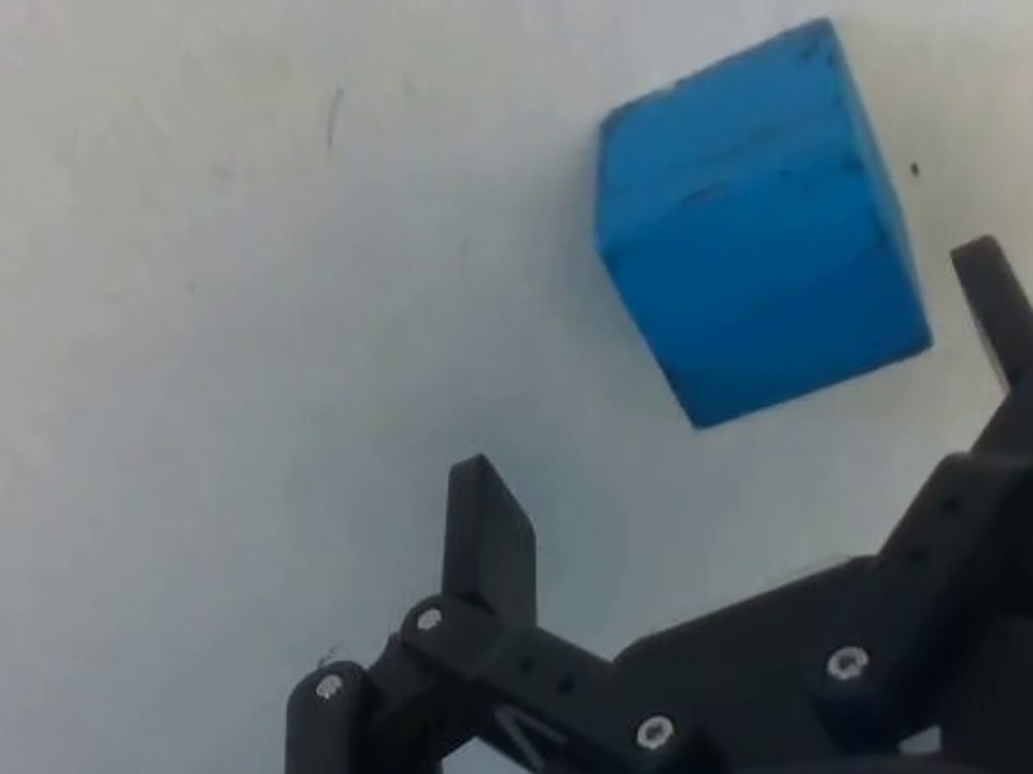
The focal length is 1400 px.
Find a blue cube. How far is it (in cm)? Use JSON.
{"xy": [752, 241], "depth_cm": 25.4}
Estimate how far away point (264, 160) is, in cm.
30.3
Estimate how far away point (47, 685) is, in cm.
42.9
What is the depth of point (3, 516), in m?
0.38
